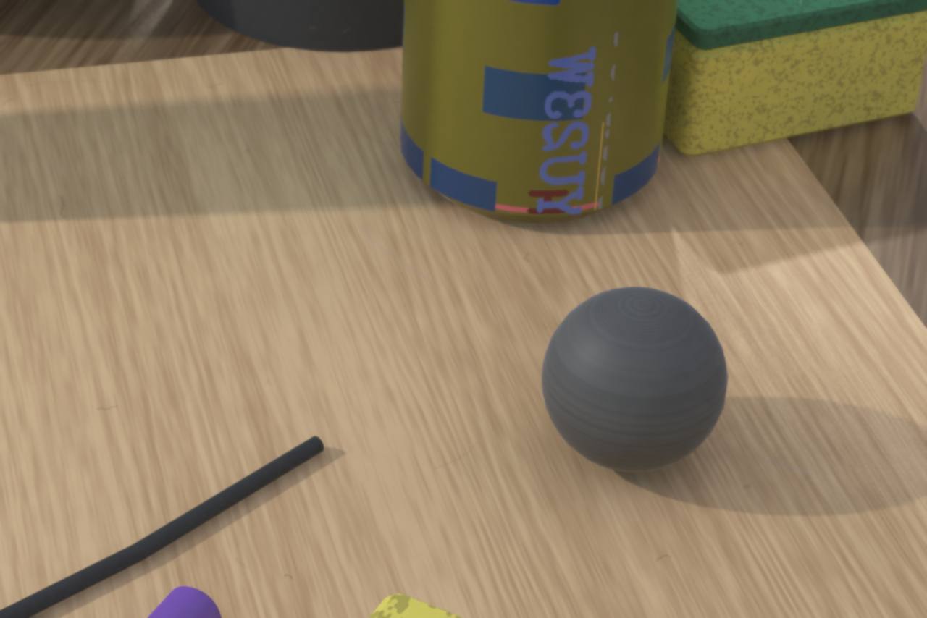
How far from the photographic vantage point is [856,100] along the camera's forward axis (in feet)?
1.944

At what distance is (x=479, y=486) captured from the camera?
0.470 meters

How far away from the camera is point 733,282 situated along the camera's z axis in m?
0.536

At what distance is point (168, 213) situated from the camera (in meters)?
0.550

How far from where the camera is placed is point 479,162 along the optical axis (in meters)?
0.540

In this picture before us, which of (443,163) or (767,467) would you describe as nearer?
(767,467)

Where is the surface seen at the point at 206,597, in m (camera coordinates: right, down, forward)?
(-0.049, 0.056, 0.422)

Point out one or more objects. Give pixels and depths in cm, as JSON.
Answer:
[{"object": "ball", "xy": [634, 379], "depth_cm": 45.0}]

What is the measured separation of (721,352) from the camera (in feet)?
1.523

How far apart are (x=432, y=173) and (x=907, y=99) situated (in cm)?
14.0

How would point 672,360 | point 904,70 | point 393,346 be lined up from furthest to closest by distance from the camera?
point 904,70 → point 393,346 → point 672,360

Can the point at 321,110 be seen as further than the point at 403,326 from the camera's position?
Yes

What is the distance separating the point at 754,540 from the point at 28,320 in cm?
17.7

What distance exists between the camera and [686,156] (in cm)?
58.3

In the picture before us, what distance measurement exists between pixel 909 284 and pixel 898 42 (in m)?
0.081

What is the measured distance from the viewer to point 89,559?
44.6cm

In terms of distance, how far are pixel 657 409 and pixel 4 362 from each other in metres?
0.152

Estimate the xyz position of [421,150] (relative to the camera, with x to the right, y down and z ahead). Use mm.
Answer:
(-11, -40, 552)
